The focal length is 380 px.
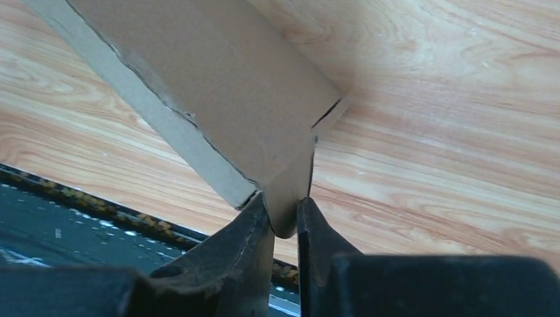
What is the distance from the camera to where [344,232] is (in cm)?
26.4

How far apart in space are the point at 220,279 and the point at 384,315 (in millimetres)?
42

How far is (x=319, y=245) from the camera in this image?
9.1 cm

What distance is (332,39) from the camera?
22.9cm

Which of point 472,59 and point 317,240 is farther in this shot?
point 472,59

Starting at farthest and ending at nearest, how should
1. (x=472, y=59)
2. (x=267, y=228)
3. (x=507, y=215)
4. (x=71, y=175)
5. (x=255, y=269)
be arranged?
(x=71, y=175) > (x=507, y=215) > (x=472, y=59) > (x=267, y=228) > (x=255, y=269)

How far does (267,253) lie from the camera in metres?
0.12

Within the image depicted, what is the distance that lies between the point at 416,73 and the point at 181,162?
17.3 cm

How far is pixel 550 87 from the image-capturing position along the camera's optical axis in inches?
8.10

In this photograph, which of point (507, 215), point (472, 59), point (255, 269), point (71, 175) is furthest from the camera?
point (71, 175)

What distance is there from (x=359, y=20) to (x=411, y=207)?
125mm

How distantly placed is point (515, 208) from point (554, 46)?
99 millimetres

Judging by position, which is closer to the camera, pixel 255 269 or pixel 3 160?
pixel 255 269

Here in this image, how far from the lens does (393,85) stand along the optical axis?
0.746ft

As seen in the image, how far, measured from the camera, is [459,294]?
0.103 ft

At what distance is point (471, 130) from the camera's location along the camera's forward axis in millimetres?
223

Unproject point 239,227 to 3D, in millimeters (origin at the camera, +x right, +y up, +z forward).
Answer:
(-11, -19, 107)

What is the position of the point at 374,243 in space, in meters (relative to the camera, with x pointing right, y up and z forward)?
(0.067, -0.060, 0.261)

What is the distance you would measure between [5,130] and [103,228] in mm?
111

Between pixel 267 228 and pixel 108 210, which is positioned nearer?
pixel 267 228

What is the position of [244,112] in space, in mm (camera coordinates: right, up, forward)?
(-13, 18, 147)

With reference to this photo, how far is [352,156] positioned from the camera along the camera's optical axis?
247 mm
